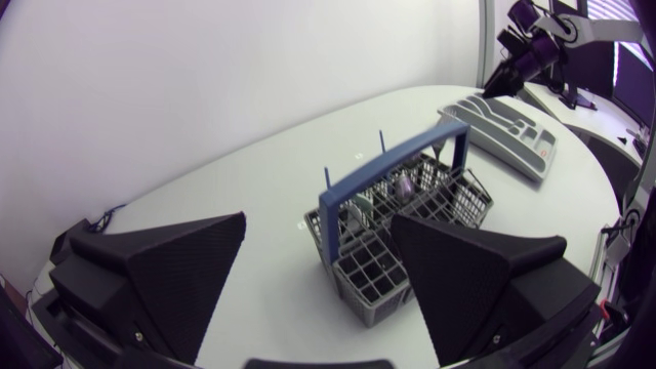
Prompt: Kindly provide the distance between the basket at x=373, y=277 and the spot at pixel x=191, y=12. Report lengths in cm. Number only.
Response: 68.2

Prompt: Need the camera-distance difference: the spot at pixel x=191, y=12 minus the basket at x=373, y=277. Report lengths in cm. Number only.
Response: 21.2

Prompt: Could you estimate how far the spot at pixel x=217, y=73 is from the camera? Report lengths in cm. Number only.
Response: 56.3

